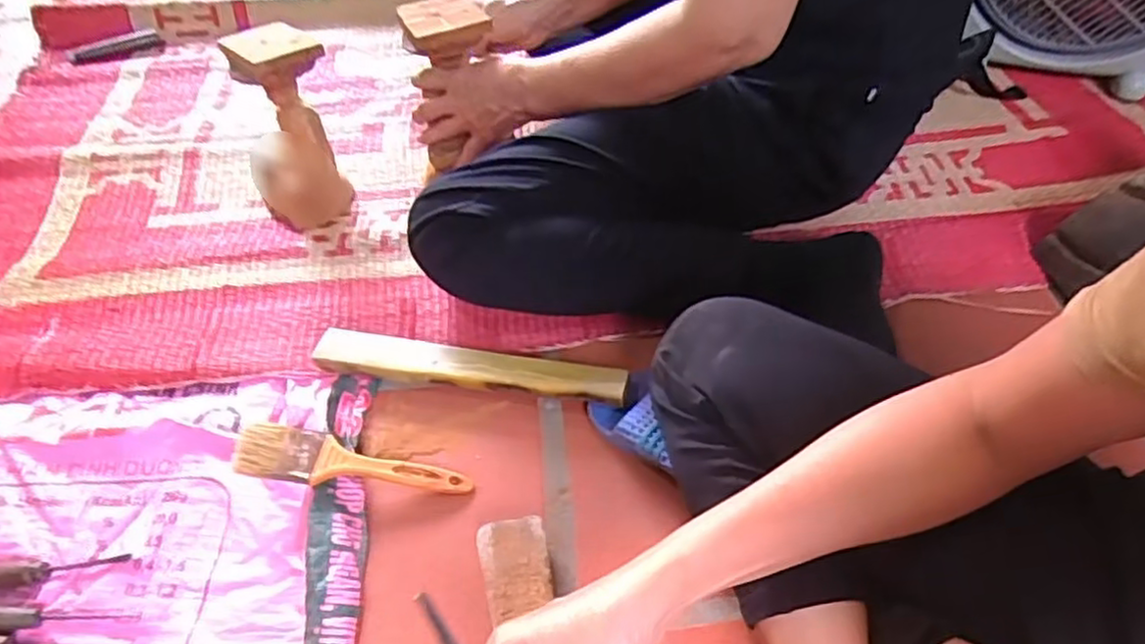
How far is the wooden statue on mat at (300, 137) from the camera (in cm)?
72.6
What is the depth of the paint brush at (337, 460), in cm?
56.9
